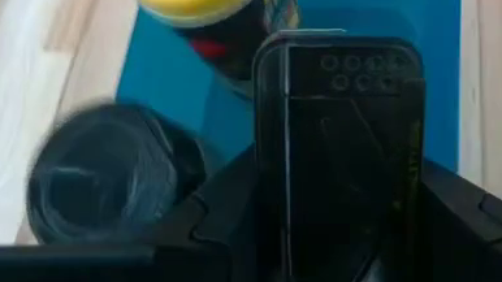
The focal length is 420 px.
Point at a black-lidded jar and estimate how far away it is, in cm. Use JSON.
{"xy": [112, 190], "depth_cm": 10.6}
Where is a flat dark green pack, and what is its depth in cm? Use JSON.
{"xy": [346, 155], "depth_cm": 8.0}
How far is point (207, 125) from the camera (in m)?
0.224
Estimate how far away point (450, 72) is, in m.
0.148
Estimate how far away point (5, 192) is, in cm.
22.9
